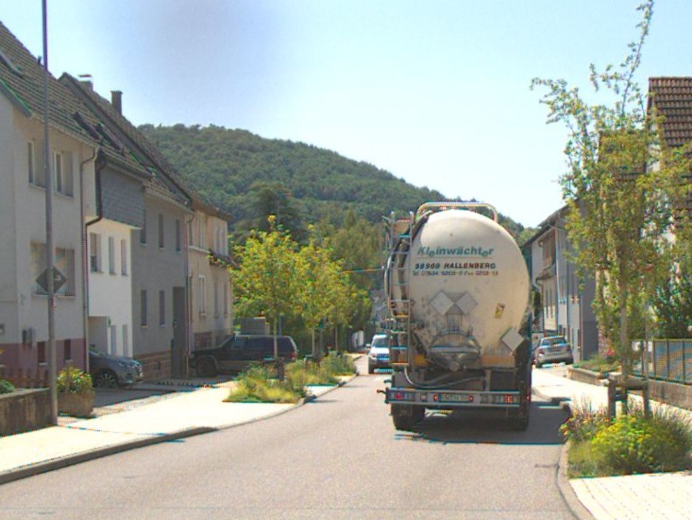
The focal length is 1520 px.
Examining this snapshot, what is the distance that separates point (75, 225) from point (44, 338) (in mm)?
4978

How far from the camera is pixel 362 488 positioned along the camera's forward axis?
56.7ft

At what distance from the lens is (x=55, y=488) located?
58.4 feet

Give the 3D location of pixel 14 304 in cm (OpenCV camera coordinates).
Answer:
(-827, 109, 3908)

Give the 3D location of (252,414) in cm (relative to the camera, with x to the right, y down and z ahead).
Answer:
(-202, 320, 3325)

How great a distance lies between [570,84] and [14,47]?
35659mm

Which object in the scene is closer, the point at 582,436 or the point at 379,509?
the point at 379,509

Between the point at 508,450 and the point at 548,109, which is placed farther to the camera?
the point at 508,450

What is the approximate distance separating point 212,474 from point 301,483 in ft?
6.35

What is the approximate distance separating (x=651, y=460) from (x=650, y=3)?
5.42 metres

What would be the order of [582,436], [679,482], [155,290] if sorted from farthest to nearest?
[155,290] → [582,436] → [679,482]

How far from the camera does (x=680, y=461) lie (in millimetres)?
18158

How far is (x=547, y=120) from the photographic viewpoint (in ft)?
64.7

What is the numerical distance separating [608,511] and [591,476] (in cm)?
394

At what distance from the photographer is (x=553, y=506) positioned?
15.5 meters

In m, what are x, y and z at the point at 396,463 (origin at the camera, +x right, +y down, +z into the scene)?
(0.68, 2.65, 20.72)

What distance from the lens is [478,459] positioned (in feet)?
69.9

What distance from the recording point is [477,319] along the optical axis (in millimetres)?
25618

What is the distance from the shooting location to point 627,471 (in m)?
18.2

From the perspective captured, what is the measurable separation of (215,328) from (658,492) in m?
60.5

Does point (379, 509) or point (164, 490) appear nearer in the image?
point (379, 509)

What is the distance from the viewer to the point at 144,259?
5597 cm

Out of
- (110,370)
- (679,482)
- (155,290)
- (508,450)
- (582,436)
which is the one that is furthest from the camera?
(155,290)
